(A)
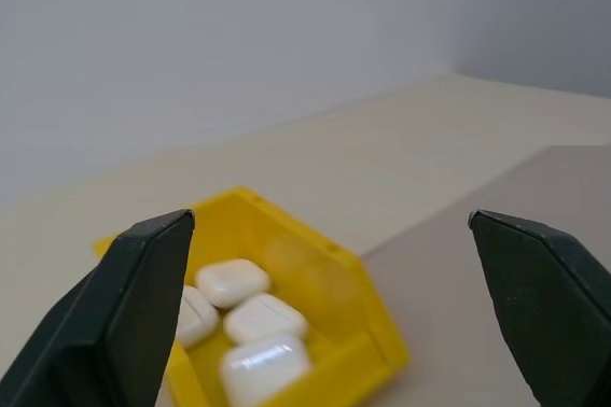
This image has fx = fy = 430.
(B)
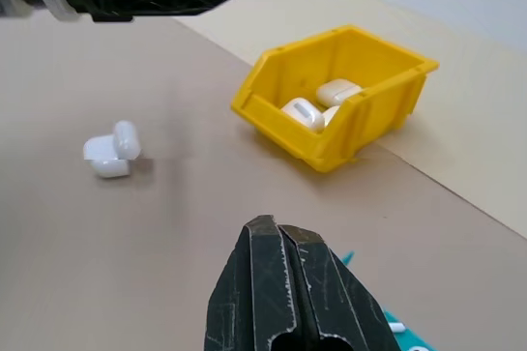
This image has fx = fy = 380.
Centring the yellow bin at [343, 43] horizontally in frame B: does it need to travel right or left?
Left.
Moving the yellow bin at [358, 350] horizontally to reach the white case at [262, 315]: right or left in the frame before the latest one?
Left.
